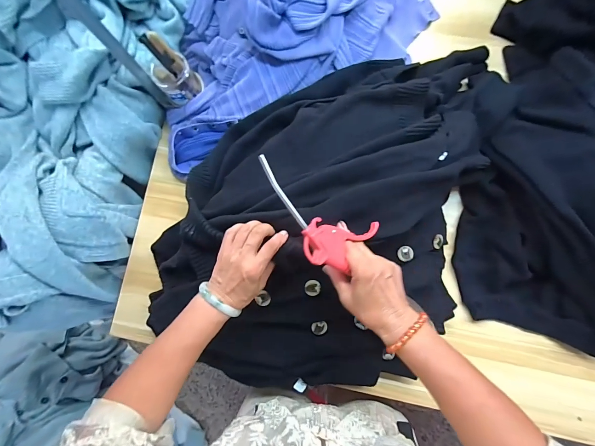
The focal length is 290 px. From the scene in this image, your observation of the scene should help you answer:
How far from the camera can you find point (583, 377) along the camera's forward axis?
53.9 cm

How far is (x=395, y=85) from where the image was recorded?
1.548 feet

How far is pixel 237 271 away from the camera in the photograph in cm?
38.6

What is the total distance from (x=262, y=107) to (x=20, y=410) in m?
1.328

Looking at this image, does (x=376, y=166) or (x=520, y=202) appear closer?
(x=376, y=166)

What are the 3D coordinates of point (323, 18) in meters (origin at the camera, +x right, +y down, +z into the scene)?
(0.045, -0.362, 0.505)

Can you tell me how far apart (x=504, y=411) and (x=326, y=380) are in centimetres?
30.0

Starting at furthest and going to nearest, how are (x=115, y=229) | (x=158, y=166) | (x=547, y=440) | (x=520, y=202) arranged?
(x=158, y=166), (x=115, y=229), (x=520, y=202), (x=547, y=440)

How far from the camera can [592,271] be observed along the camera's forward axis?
481mm

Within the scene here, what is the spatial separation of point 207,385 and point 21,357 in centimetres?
70.3

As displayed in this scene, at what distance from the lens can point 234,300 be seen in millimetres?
394

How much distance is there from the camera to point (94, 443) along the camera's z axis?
28.1 centimetres

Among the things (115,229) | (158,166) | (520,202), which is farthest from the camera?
(158,166)

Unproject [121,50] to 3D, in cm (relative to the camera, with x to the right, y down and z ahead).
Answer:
(-29.8, -29.1, 48.4)

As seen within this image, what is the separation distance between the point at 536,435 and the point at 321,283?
0.951 feet

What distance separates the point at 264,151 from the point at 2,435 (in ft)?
4.293

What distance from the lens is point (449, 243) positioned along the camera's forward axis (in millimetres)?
568

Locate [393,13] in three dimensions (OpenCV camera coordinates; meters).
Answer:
(0.210, -0.460, 0.626)

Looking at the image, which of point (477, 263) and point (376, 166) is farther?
point (477, 263)

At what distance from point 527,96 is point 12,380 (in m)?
1.742

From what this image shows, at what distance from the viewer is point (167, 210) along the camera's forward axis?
1.995 feet

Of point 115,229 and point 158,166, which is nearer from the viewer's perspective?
point 115,229

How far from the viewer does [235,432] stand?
0.322 metres
